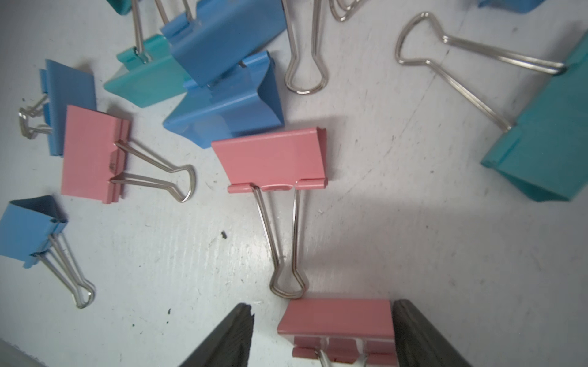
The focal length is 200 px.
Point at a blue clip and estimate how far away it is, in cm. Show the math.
Pixel: (233, 109)
Endpoints: (165, 119), (277, 87)
Span in pixels = √((277 - 165)² + (119 - 87)²) = 116 px
Physical span ≈ 5.1 cm
Depth = focal length · physical span / span in pixels = 200 · 5.1 / 116 = 8.8 cm
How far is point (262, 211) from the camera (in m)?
0.101
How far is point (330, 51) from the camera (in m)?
0.088
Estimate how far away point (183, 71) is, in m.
0.098
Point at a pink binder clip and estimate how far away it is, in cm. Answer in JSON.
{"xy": [96, 148], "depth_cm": 11.5}
